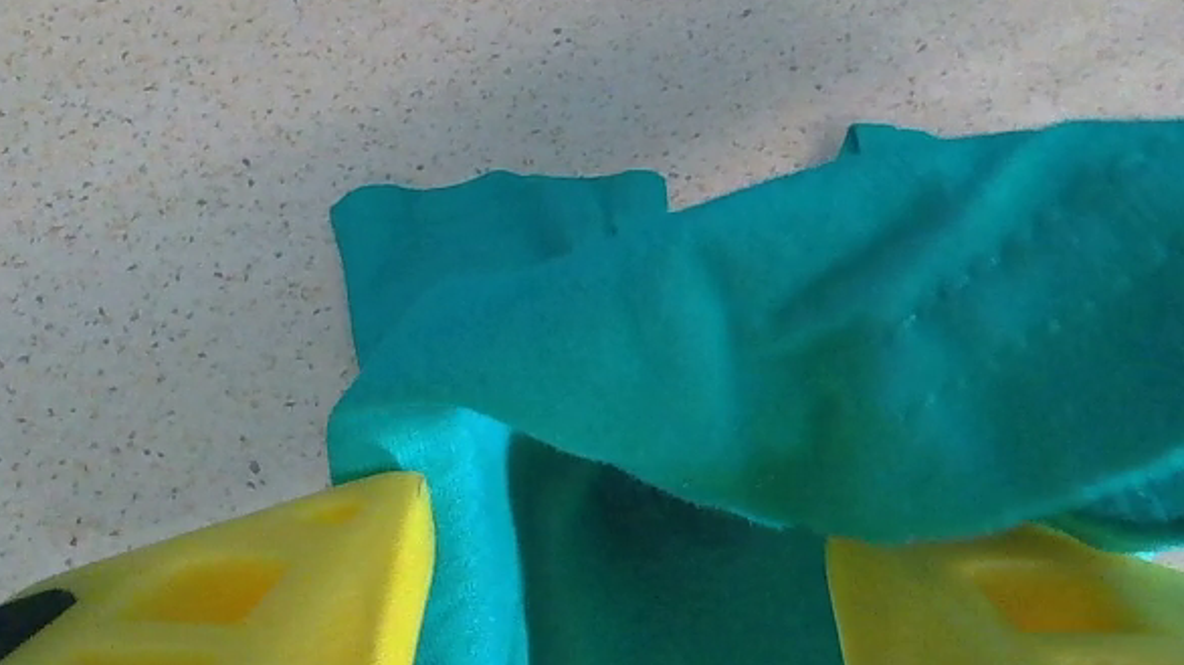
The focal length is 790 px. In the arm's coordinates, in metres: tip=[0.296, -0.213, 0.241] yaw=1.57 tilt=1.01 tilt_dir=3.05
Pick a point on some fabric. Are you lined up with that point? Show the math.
Fabric: pixel (916, 338)
Where the gripper would land if it went straight down: (628, 516)
Error right in the image ≈ 0.021 m
Error up in the image ≈ 0.009 m
Image right, in the arm's axes = (cos(yaw), sin(yaw)) = (cos(1.57), sin(1.57)) = (0.001, 1.000)
Image up, in the arm's axes = (-sin(yaw), cos(yaw)) = (-1.000, 0.001)
Move = error right × image right + error up × image up = 0.021 × (0.001, 1.000) + 0.009 × (-1.000, 0.001) = (-0.009, 0.021) m
Goal = tip + move = (0.296, -0.213) + (-0.009, 0.021) = (0.287, -0.192) m
Length of the move = √((-0.009)² + 0.021²) = 0.023 m
Lined up (within 0.02 m)? 0.023 ≥ 0.02, so no
